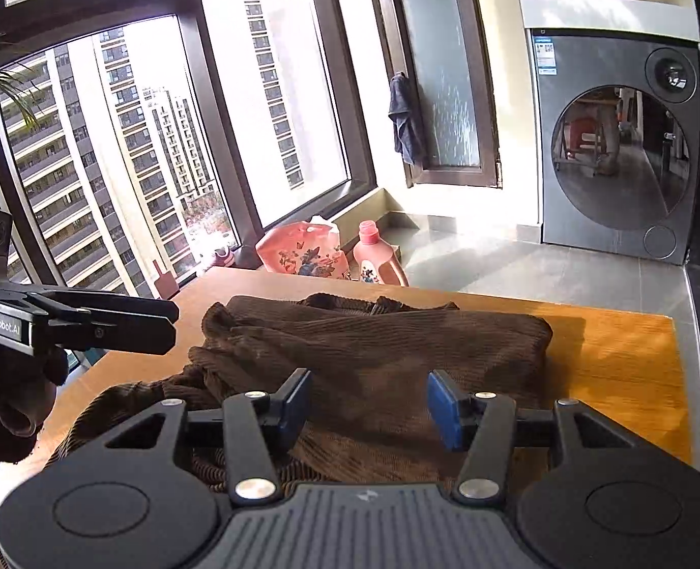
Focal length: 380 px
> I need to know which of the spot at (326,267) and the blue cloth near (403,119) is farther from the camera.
blue cloth near (403,119)
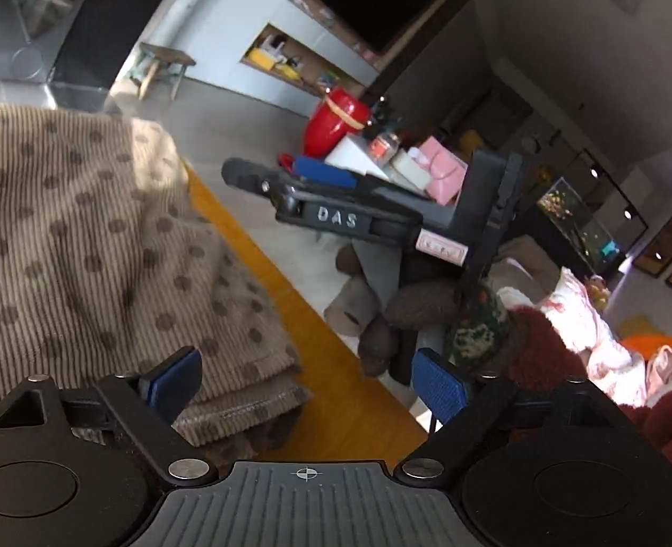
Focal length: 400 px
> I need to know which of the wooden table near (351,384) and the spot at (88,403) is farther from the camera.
wooden table near (351,384)
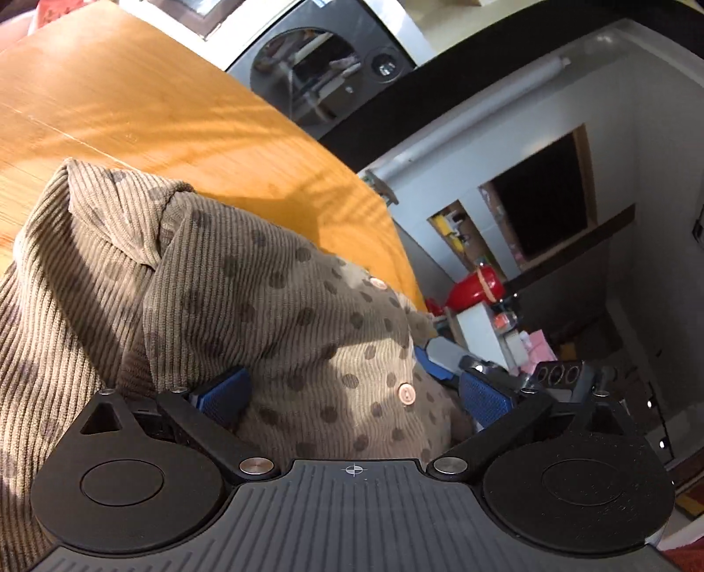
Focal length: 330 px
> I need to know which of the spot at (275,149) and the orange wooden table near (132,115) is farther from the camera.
spot at (275,149)
